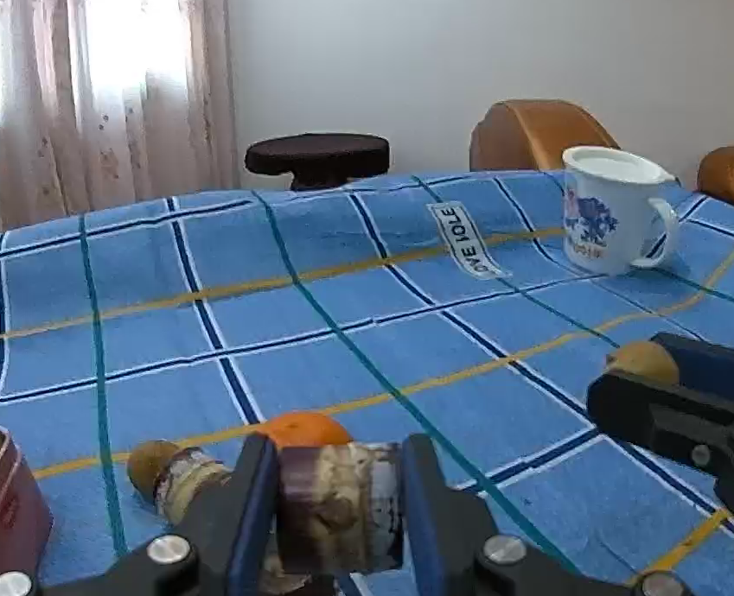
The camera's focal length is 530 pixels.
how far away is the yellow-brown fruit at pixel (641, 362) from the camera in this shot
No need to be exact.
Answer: I'd say 13 centimeters.
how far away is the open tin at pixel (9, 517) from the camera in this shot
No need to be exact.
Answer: I'd say 16 centimeters.
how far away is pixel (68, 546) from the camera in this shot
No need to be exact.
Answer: I'd say 18 centimeters.
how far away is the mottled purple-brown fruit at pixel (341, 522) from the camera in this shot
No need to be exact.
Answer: I'd say 11 centimeters.
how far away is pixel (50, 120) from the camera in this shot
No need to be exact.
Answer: I'd say 120 centimeters.
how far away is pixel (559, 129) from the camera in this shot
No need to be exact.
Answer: I'd say 139 centimeters.
